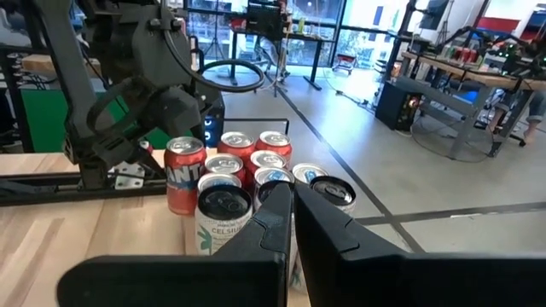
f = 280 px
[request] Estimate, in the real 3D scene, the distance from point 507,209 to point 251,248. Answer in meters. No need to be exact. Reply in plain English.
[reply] Just about 2.8 m.
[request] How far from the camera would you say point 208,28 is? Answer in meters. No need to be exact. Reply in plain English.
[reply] It's 4.1 m away.
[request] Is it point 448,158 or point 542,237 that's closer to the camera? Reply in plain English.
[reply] I'd say point 542,237.
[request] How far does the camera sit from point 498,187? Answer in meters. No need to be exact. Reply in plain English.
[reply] About 2.4 m.
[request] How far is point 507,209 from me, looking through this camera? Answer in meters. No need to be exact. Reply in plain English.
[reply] Looks like 2.1 m.
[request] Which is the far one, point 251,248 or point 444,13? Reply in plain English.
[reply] Looks like point 444,13.
